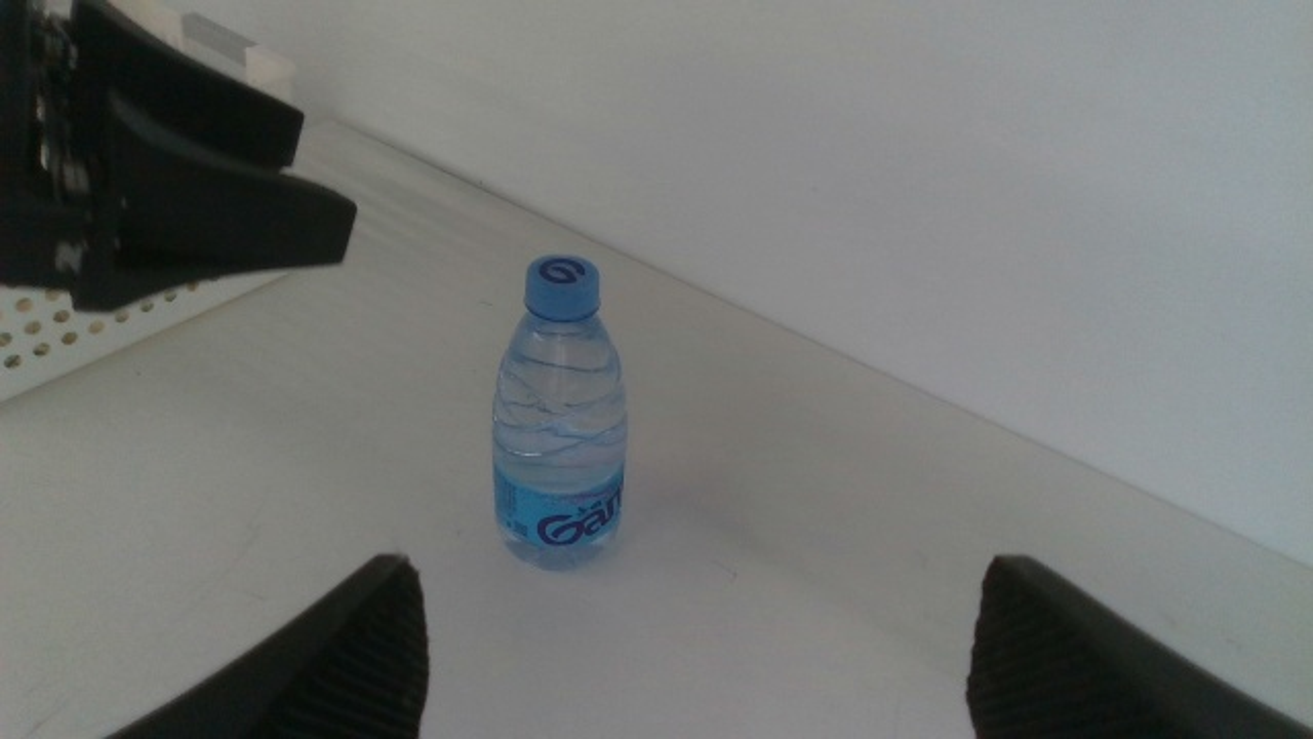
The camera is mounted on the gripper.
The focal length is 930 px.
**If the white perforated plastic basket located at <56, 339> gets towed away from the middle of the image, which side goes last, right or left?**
Right.

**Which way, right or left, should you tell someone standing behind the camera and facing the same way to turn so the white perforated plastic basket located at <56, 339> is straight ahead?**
Left.

